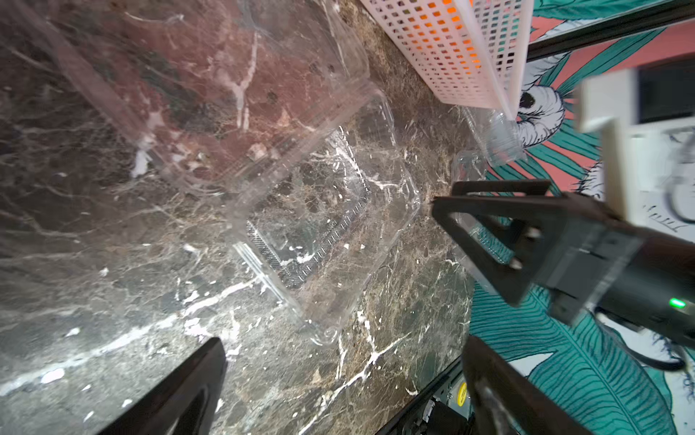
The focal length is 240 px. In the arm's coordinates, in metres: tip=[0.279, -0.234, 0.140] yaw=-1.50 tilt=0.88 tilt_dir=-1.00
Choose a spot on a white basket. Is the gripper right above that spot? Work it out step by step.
White basket: at (442, 33)
Spot straight below the gripper: (218, 272)
Gap right in the picture ≈ 0.196 m
Gap up in the picture ≈ 0.204 m
Picture right, in the arm's axes = (cos(yaw), sin(yaw)) = (cos(-1.50), sin(-1.50)) = (0.071, -0.997)
Picture up, in the arm's axes = (-sin(yaw), cos(yaw)) = (0.997, 0.071)
Move = gap right × picture right + gap up × picture up = 0.196 × (0.071, -0.997) + 0.204 × (0.997, 0.071) = (0.217, -0.181) m
New position = tip + move = (0.279, -0.234) + (0.217, -0.181) = (0.496, -0.415) m
Distance to move = √(0.217² + (-0.181)²) = 0.283 m
Lined up (within 0.02 m)? 0.283 ≥ 0.02, so no
